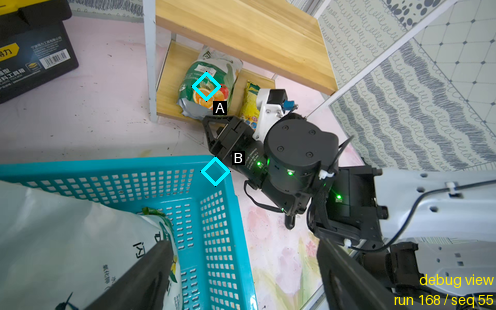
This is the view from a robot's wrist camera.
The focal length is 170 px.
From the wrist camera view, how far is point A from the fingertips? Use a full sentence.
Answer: The gap from the gripper tips to point A is around 289 mm.
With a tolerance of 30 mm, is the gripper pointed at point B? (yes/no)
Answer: No.
